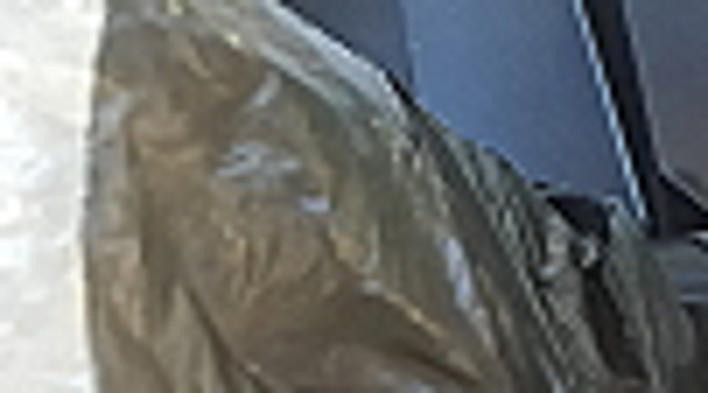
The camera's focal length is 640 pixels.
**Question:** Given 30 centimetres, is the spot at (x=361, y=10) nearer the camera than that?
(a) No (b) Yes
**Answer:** a

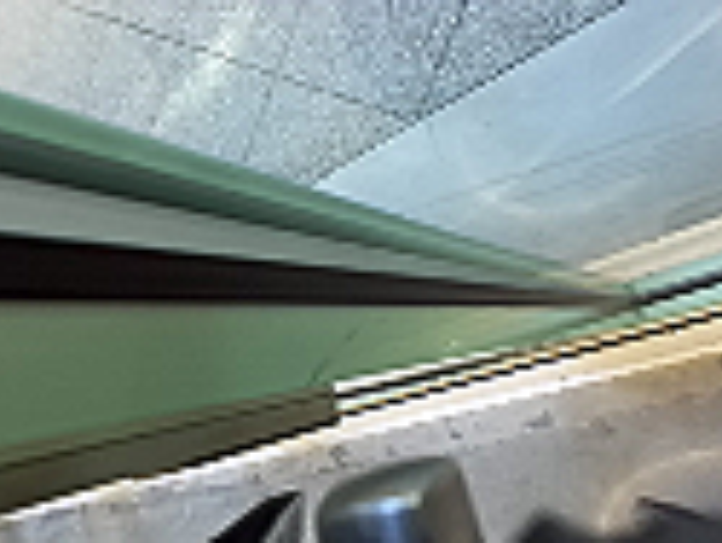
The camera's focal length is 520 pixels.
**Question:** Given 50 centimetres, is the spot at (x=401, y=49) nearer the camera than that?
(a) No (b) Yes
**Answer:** a

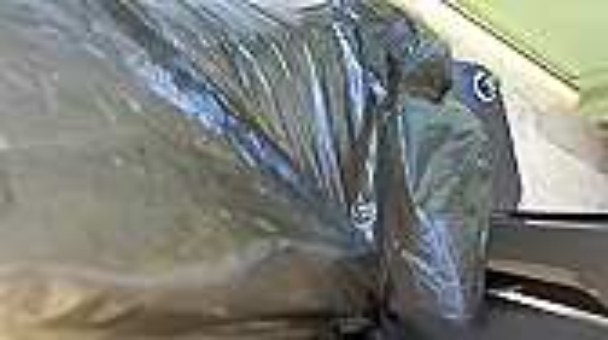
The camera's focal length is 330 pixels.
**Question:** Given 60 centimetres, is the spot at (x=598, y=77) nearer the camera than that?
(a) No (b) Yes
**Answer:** a

